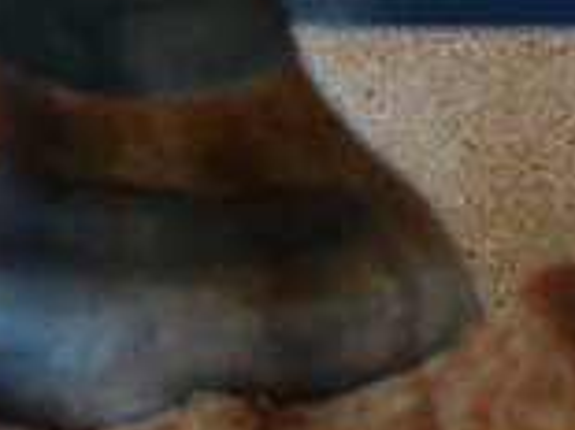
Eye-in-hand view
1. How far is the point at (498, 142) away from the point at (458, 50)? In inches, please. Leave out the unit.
0.8
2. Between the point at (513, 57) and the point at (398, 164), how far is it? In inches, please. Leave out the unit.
1.2
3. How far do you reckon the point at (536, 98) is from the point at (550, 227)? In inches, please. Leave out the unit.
1.0
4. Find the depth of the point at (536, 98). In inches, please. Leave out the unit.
8.8
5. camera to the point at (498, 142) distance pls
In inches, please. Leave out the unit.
8.9
